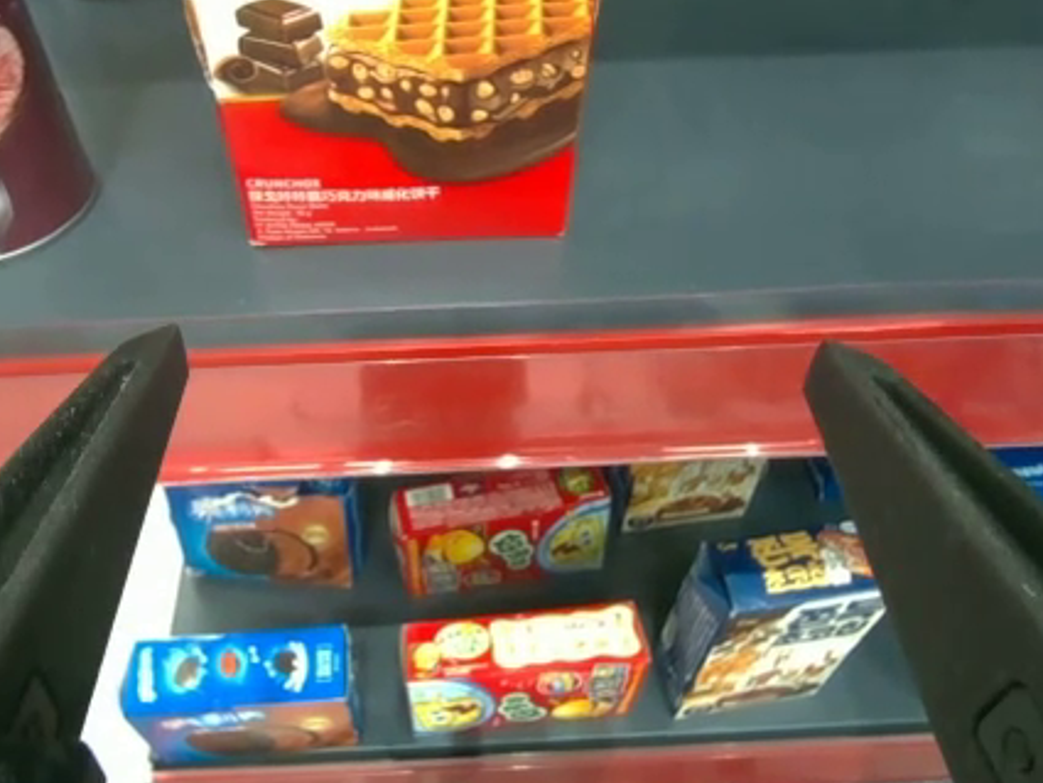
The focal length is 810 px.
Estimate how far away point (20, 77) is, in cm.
22.3
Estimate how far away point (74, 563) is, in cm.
8.9
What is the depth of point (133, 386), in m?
0.11
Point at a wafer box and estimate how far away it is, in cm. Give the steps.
Position in the image: (396, 65)
Edges: (217, 100), (582, 100)
Span in pixels = 582 - 217 = 365 px
Real span ≈ 9.6 cm
Distance = focal length · real span / span in pixels = 810 · 9.6 / 365 = 21.3 cm
